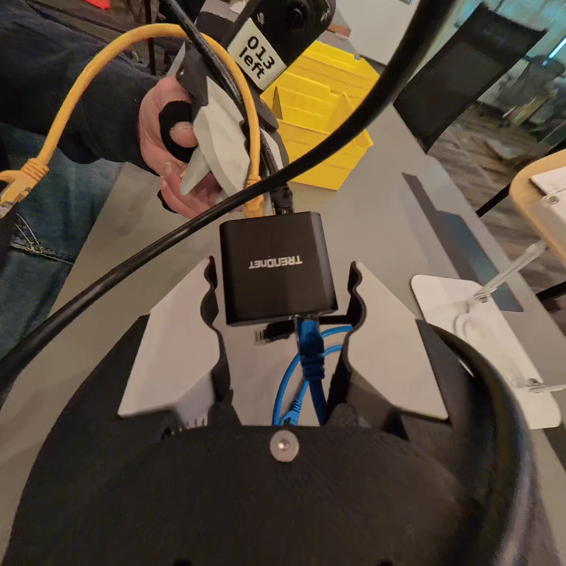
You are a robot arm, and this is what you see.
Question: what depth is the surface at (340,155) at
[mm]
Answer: about 406 millimeters

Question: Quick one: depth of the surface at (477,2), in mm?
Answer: about 3547 millimeters

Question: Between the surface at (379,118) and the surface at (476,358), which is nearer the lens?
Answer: the surface at (476,358)

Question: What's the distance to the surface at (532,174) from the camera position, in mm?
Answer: about 292 millimeters

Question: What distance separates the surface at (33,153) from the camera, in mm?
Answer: about 305 millimeters

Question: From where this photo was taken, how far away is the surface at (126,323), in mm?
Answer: about 239 millimeters

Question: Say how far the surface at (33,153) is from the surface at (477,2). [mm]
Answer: about 6093 millimeters

